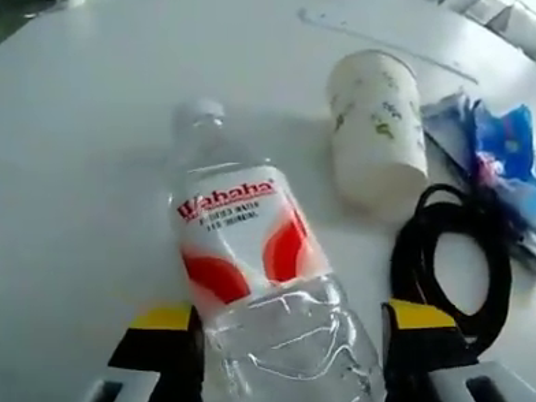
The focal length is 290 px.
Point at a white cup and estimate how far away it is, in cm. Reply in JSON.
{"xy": [380, 159], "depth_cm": 14.1}
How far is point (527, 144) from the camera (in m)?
0.20
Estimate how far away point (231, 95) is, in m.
0.22
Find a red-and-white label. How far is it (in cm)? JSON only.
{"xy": [246, 241], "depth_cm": 9.6}
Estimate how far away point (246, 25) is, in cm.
31.1
